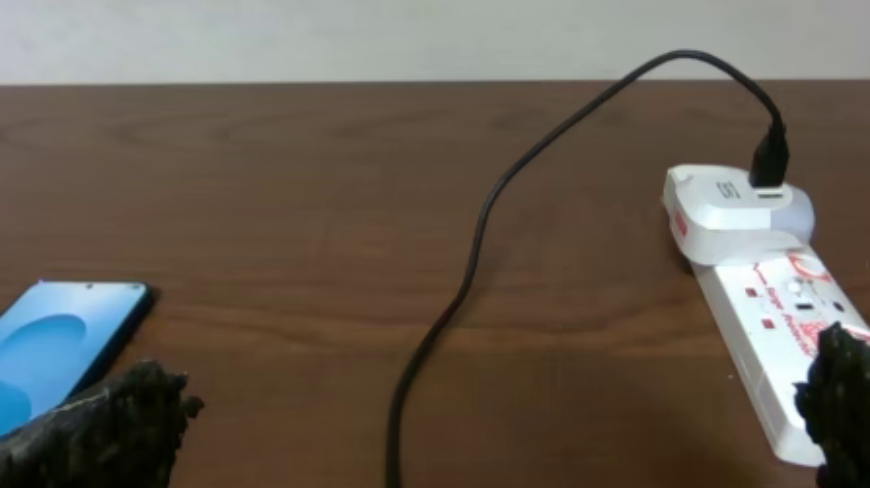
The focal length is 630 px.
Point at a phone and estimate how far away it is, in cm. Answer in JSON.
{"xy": [47, 347], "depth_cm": 31.4}
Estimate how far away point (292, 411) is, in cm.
29.0
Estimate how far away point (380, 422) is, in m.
0.28
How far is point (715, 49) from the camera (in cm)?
58.7
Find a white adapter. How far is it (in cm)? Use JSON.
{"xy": [740, 226], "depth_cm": 32.2}
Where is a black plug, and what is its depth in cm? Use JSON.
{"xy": [771, 160], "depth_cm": 33.1}
